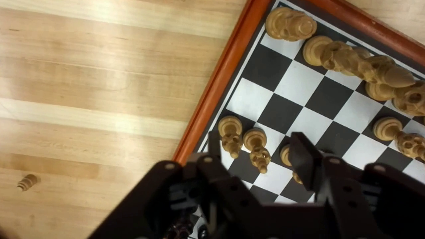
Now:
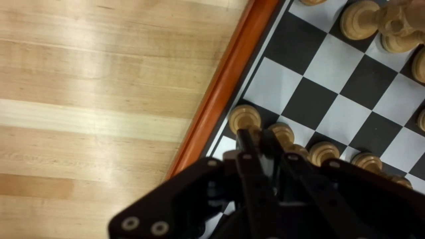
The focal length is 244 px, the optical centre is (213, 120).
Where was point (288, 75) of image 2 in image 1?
[262, 91]
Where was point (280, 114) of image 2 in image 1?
[256, 121]
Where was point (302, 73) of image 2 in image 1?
[273, 90]
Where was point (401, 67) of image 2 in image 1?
[356, 86]
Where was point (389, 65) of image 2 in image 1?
[346, 84]
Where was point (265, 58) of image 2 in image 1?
[242, 78]
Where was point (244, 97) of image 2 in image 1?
[227, 107]
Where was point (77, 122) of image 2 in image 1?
[102, 122]
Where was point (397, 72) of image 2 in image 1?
[353, 90]
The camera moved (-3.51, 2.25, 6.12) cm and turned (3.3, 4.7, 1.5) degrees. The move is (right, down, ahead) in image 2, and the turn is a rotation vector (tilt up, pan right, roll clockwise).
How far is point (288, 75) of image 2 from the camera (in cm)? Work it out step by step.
In image 1: (262, 91)
Lens distortion: small
Without the rotation = (262, 91) rotated by (-3.3, -4.7, -1.5) degrees = (241, 104)
Parallax in x = 241 - 288 = -47 px
Pixels from centre = 241 - 213 = 28 px
Depth = (focal length * move right - pixels from centre * move ahead) / parallax = (244 * (-3.51) - 28 * 6.12) / (-47) = (-856.44 - 171.36) / (-47) = -1027.8 / (-47) = 21.9 cm
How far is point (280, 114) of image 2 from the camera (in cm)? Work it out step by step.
In image 1: (256, 121)
Lens distortion: small
Without the rotation = (256, 121) rotated by (-3.3, -4.7, -1.5) degrees = (236, 134)
Parallax in x = 236 - 280 = -44 px
Pixels from centre = 236 - 213 = 23 px
Depth = (focal length * move right - pixels from centre * move ahead) / parallax = (244 * (-3.51) - 23 * 6.12) / (-44) = (-856.44 - 140.76) / (-44) = -997.2 / (-44) = 22.7 cm
